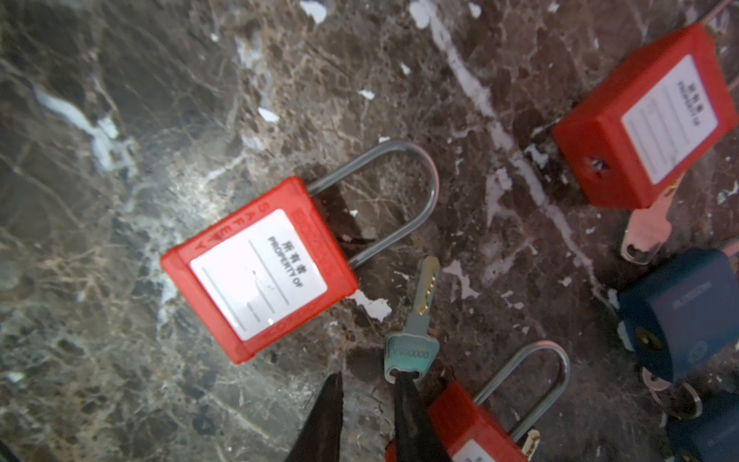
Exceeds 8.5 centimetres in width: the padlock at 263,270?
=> nope
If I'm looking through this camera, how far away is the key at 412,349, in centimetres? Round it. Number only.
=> 11
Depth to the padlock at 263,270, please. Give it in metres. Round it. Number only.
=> 0.08
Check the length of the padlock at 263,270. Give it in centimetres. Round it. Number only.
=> 9
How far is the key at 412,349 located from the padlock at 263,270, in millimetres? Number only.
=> 68
